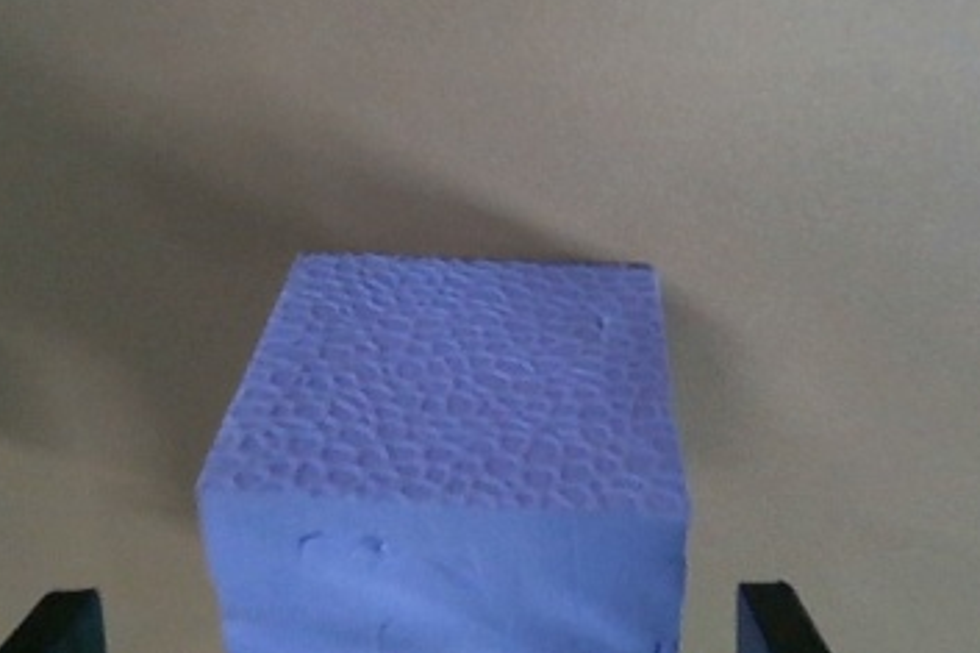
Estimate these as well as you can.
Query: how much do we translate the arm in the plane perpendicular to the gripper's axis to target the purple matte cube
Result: Move the gripper 0.4 centimeters to the right and 3.2 centimeters up.
